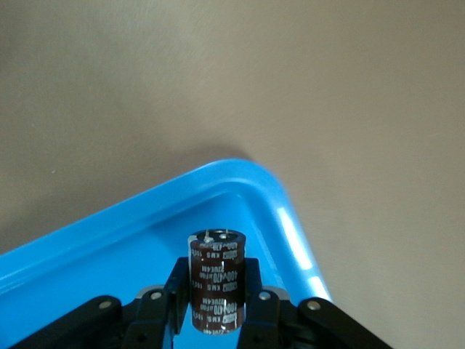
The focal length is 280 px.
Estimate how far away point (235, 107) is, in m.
0.19
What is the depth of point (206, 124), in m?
0.19
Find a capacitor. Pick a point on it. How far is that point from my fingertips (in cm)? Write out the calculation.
Where the fingertips would meet: pixel (217, 284), depth ≈ 16.4 cm
Capacitor: pixel (215, 280), depth ≈ 13.5 cm
Ahead = object depth - fingertip depth = 13.5 - 16.4 = -2.9 cm
Right of the fingertips ≈ 0.1 cm
Down from the fingertips ≈ -1.3 cm
Distance = sqrt(ahead^2 + right^2 + down^2) = sqrt((-2.9)^2 + 0.1^2 + (-1.3)^2) = 3.2 cm
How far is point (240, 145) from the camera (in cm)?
19.4
